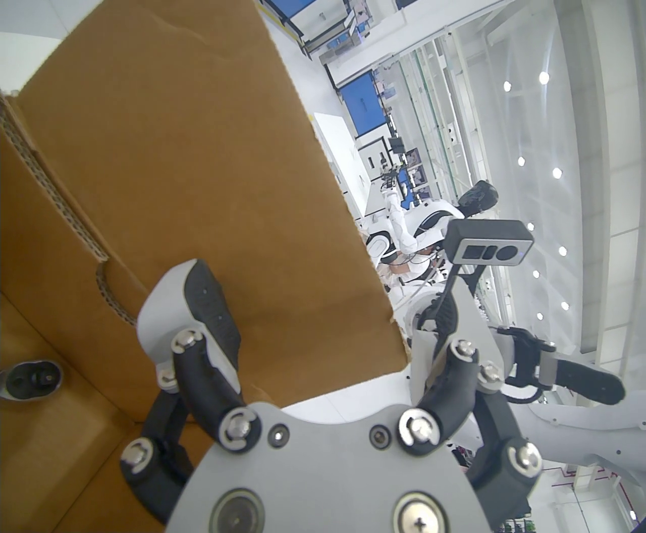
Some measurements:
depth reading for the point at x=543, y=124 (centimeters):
439
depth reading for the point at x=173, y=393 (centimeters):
8
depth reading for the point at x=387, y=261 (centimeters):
191
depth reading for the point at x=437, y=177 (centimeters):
589
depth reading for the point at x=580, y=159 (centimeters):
393
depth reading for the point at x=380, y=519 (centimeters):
5
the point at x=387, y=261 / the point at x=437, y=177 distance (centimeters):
504
